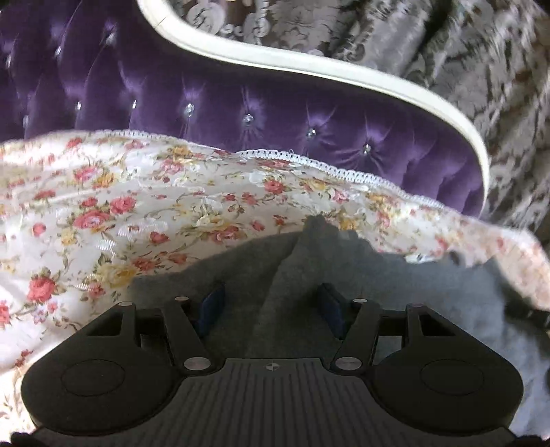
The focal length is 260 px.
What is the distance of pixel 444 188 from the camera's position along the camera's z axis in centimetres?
40.0

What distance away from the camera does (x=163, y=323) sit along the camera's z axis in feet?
0.284

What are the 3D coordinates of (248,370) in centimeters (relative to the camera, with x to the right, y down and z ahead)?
(-0.6, 3.5, 5.6)

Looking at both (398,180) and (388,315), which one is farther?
(398,180)

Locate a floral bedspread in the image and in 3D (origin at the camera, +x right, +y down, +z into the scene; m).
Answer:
[138,213], at (-0.101, -0.013, 0.177)

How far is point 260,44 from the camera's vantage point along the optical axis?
34.5 cm

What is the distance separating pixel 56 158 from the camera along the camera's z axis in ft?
0.650

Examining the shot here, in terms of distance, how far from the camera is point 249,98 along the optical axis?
325mm

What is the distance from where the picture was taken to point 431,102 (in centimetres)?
34.1

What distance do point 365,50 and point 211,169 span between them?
30.7cm

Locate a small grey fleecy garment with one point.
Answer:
(396,285)

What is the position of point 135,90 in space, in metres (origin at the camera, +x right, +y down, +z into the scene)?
(-0.192, -0.198, 0.288)

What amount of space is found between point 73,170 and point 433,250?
0.401m

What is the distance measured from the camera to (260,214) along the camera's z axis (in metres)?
0.216

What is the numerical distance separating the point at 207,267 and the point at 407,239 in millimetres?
217

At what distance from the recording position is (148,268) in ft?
0.457

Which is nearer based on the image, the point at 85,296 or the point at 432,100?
the point at 85,296

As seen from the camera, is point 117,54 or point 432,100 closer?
point 117,54

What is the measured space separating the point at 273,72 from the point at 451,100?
0.355 m
